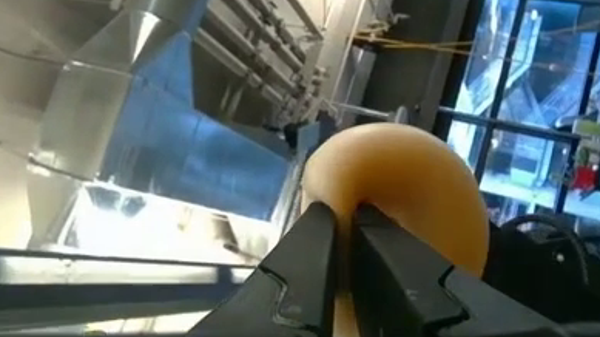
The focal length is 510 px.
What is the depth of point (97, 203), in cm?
204.8
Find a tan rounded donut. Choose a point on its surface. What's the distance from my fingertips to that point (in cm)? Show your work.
Where the fingertips would meet: pixel (350, 230), depth ≈ 10.9 cm
Tan rounded donut: pixel (383, 164), depth ≈ 10.8 cm
Ahead = object depth − fingertip depth = 10.8 − 10.9 = -0.1 cm
Right of the fingertips ≈ 0.7 cm
Down from the fingertips ≈ -1.4 cm
Total distance = √(ahead² + right² + down²) = √((-0.1)² + 0.7² + (-1.4)²) = 1.6 cm
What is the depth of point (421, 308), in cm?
6.5
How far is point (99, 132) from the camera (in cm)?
194.3
